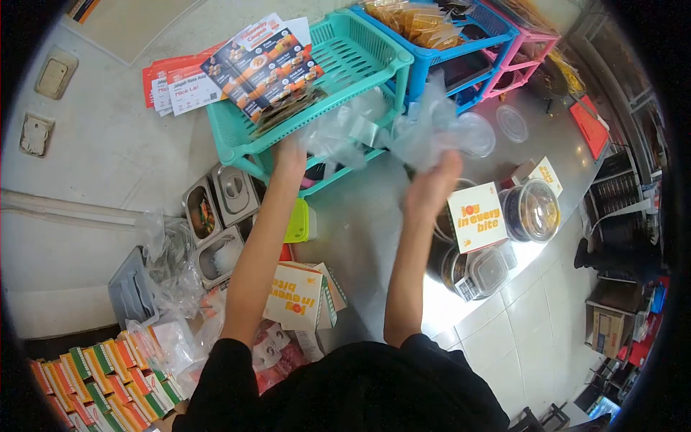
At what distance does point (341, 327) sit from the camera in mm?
564

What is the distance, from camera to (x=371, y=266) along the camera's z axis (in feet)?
1.787

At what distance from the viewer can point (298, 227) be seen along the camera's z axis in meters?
0.468

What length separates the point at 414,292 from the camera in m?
0.311

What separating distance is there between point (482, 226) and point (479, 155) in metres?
0.288

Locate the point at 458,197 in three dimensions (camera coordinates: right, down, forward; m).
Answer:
(0.216, -0.036, 0.355)

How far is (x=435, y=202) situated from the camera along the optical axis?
0.933ft

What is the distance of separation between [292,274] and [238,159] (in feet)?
0.691

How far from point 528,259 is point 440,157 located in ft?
1.586

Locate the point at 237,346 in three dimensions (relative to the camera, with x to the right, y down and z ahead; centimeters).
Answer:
(-12.4, 16.0, 22.3)

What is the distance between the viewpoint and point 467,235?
1.124 ft

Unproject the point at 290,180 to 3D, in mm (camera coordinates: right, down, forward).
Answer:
(-71, -57, 331)

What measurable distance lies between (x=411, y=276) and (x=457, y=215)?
0.466 feet

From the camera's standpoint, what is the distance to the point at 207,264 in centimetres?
52.3

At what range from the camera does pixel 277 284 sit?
370mm

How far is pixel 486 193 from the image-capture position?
34.1 cm
